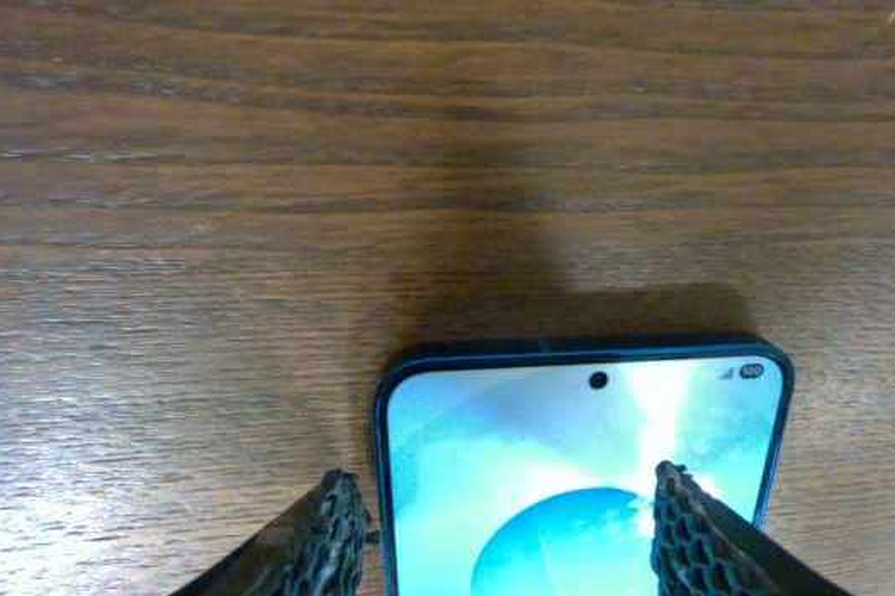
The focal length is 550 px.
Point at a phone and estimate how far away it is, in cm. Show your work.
Location: (529, 430)
Edges: (379, 483), (773, 469)
Span in the image = sqrt((773 - 379)^2 + (483 - 469)^2) = 394 px
Actual span ≈ 7.7 cm
Distance from the camera = focal length * actual span / span in the image = 550 * 7.7 / 394 = 10.7 cm
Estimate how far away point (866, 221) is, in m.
0.105
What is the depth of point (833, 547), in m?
0.135
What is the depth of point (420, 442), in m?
0.095
